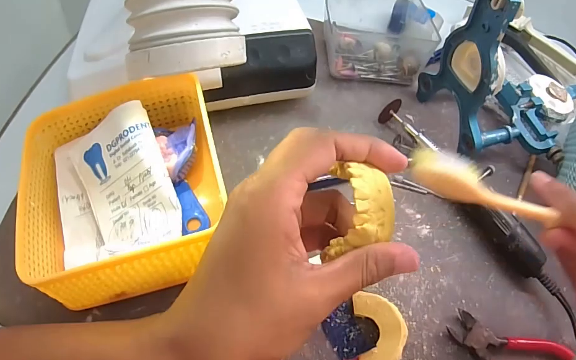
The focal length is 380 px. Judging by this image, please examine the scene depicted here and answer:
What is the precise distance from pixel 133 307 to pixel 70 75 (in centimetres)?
18.0

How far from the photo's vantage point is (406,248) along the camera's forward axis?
169 mm

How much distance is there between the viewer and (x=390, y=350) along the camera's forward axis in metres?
0.203

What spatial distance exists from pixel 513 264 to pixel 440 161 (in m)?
0.149

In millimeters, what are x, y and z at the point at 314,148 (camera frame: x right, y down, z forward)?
(12, -14, 173)

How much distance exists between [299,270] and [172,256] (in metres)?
0.073

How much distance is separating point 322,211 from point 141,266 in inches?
4.04

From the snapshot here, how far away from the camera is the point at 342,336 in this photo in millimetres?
222

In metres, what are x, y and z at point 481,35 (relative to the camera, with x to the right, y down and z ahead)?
(0.133, -0.109, 0.235)

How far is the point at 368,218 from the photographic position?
17.0 centimetres

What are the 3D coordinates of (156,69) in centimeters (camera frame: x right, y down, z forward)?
(-6.1, -5.3, 16.6)

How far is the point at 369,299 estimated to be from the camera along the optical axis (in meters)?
0.224

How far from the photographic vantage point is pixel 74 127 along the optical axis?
25.4 centimetres

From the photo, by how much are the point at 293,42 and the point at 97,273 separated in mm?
207

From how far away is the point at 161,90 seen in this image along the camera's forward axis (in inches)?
10.36

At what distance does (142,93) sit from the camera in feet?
0.845

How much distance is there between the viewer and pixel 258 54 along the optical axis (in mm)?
274

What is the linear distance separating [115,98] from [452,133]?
28.2cm
